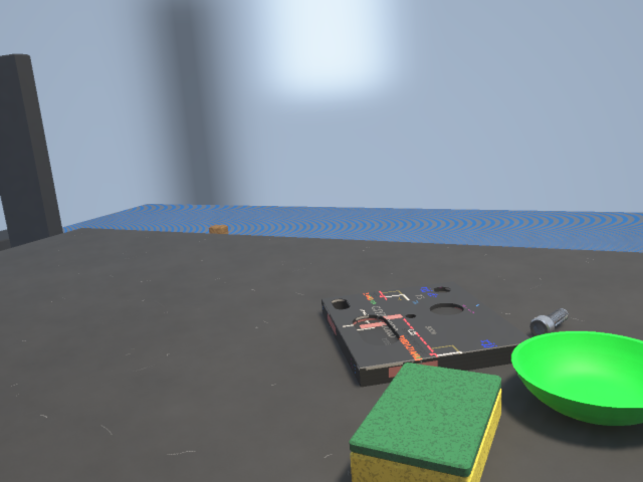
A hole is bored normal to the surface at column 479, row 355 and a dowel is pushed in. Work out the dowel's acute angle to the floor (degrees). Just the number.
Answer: 1
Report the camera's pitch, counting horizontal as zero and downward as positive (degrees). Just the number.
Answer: 14
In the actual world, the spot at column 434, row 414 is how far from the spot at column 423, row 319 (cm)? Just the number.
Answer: 14.9
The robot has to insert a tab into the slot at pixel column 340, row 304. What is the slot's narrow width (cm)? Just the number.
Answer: 1.4
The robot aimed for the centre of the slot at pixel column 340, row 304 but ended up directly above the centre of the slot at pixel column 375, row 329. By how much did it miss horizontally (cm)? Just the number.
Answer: 6.2
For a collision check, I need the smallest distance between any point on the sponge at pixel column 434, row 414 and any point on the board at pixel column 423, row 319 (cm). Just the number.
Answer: 2.2
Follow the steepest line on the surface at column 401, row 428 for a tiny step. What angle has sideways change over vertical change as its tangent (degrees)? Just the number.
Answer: 90
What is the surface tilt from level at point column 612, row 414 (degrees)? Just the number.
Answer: 61
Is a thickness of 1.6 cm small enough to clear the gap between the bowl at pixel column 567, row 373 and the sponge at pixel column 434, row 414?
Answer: no
